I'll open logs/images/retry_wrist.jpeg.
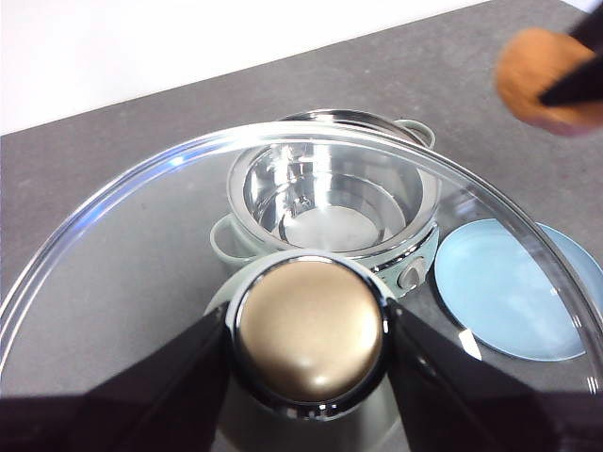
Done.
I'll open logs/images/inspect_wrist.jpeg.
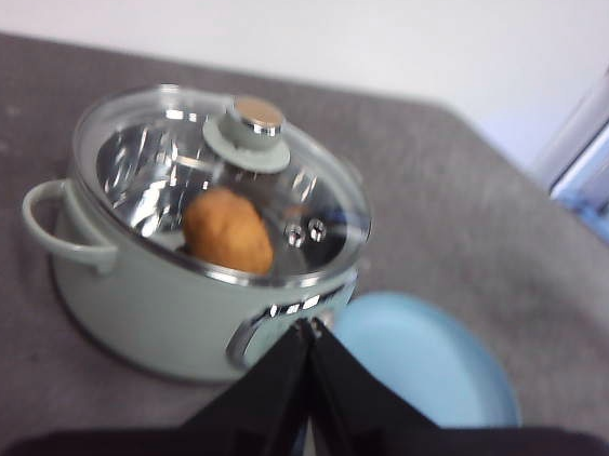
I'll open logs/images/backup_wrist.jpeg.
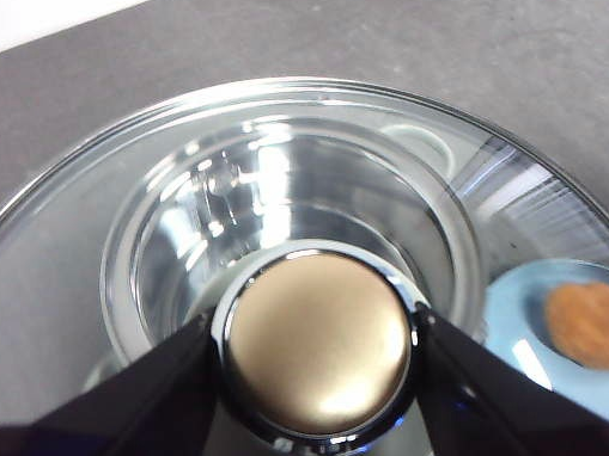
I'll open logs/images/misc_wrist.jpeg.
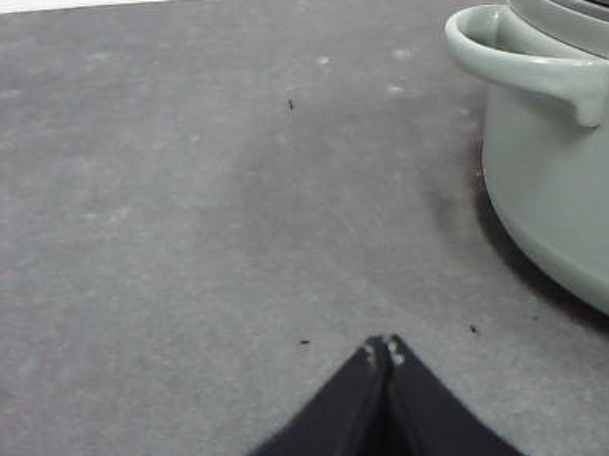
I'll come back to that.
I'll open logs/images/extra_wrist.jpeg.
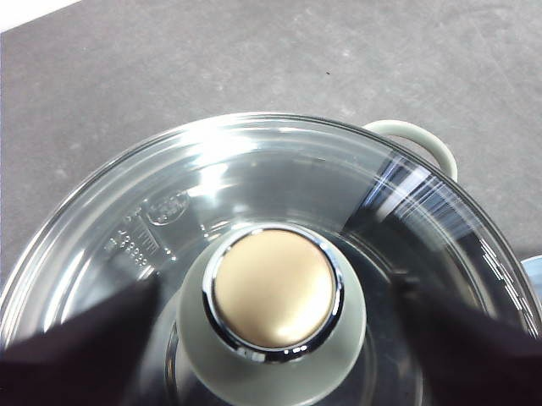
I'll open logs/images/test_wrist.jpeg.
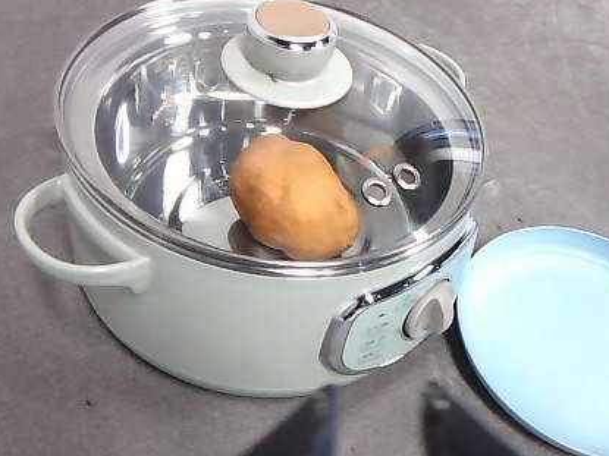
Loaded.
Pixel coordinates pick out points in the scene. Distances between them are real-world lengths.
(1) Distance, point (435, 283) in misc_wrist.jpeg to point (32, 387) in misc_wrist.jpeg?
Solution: 17.4 cm
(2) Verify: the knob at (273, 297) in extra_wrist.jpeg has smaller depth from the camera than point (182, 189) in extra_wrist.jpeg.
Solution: Yes
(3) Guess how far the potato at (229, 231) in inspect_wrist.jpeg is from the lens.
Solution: 39.1 cm
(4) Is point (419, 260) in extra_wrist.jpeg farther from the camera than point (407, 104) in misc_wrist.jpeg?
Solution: No
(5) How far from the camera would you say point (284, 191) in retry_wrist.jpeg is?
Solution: 54.0 cm
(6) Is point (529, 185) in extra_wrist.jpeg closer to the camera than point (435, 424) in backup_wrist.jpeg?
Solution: No
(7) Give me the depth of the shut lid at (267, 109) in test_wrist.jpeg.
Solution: 36.8 cm
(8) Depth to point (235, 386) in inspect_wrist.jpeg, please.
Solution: 9.3 cm
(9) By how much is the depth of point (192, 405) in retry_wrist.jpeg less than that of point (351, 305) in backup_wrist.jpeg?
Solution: 2.0 cm
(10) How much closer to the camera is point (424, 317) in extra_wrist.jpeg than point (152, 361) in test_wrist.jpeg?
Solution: 28.5 cm
